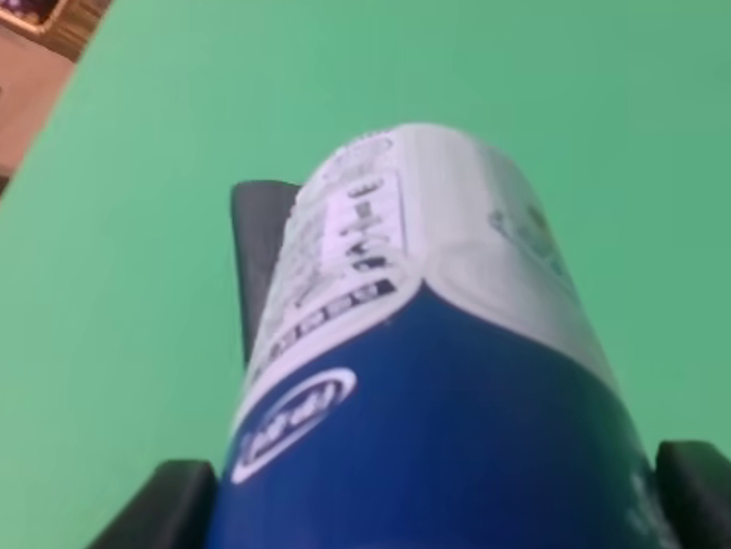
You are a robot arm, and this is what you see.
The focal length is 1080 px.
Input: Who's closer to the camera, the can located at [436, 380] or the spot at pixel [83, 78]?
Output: The can located at [436, 380].
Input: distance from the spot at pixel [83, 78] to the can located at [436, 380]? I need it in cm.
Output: 66.1 centimeters.
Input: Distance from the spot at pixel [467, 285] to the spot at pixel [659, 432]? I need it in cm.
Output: 24.6 centimeters.
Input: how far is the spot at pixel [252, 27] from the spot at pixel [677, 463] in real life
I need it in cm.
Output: 53.0 centimeters.
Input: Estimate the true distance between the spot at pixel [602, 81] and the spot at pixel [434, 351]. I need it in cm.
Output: 33.5 centimeters.
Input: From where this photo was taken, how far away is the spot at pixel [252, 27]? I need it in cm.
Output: 60.6 centimeters.
